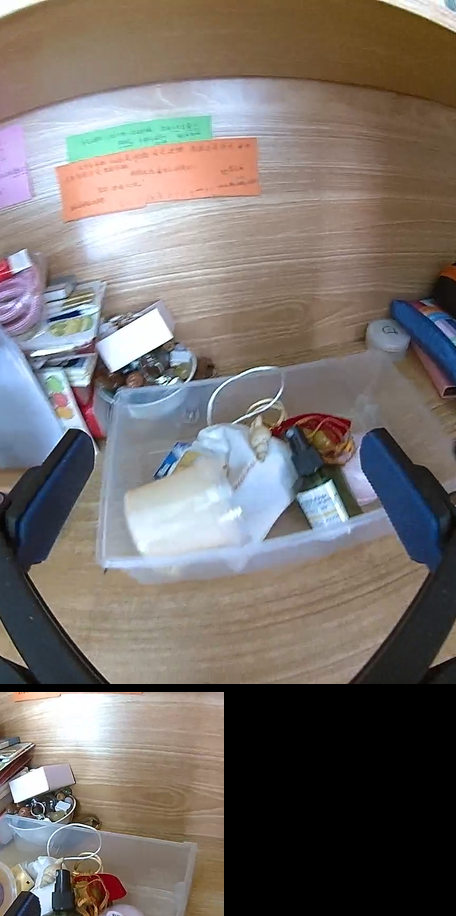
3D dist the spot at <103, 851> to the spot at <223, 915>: 6 inches.
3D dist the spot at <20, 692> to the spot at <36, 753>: 4 inches.
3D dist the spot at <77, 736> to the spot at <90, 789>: 3 inches.
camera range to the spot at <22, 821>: 13 inches.
